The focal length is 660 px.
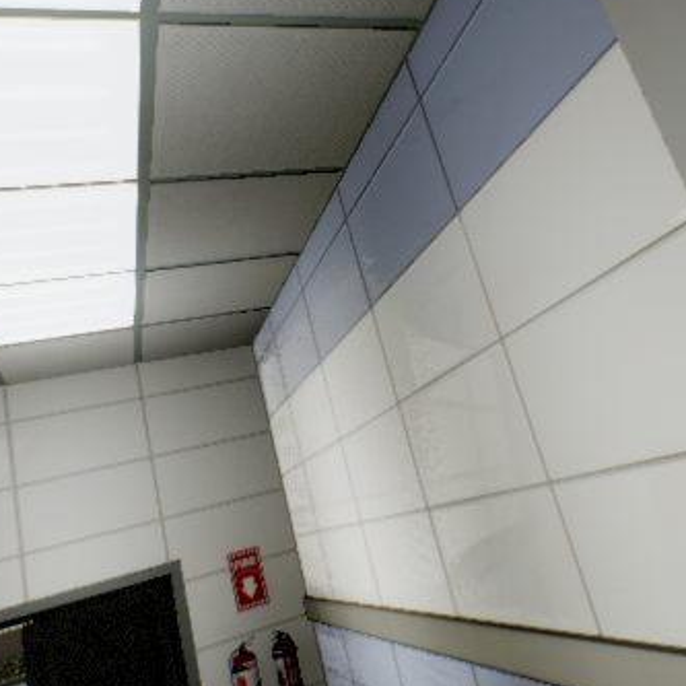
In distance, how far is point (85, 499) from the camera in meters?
5.28

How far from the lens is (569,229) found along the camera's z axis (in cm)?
187

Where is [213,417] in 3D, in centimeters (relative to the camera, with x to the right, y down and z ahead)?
(-110, 62, 574)

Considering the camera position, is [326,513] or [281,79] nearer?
[281,79]

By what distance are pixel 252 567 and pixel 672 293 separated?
4.60m

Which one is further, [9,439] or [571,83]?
[9,439]

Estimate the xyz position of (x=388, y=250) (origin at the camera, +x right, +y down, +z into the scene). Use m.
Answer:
(0.21, -0.44, 3.03)

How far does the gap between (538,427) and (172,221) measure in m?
2.14

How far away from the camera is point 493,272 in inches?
89.3

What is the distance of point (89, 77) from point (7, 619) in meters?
4.16

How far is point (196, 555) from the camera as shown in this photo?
17.7ft

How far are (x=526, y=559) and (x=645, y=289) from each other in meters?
1.18

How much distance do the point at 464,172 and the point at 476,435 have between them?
1.00 meters

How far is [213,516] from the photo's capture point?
551 centimetres

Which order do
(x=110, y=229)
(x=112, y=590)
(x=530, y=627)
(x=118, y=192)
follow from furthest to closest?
(x=112, y=590)
(x=110, y=229)
(x=118, y=192)
(x=530, y=627)

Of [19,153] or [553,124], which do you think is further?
[19,153]

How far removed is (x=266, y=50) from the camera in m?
2.32

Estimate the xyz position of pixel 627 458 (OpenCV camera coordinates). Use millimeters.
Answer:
(788, 314, 1822)

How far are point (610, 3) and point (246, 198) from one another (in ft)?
7.02

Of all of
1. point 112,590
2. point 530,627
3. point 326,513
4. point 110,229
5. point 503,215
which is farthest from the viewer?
point 112,590

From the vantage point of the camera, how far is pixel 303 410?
188 inches

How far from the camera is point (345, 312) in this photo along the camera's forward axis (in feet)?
12.1

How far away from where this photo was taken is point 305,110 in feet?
8.94
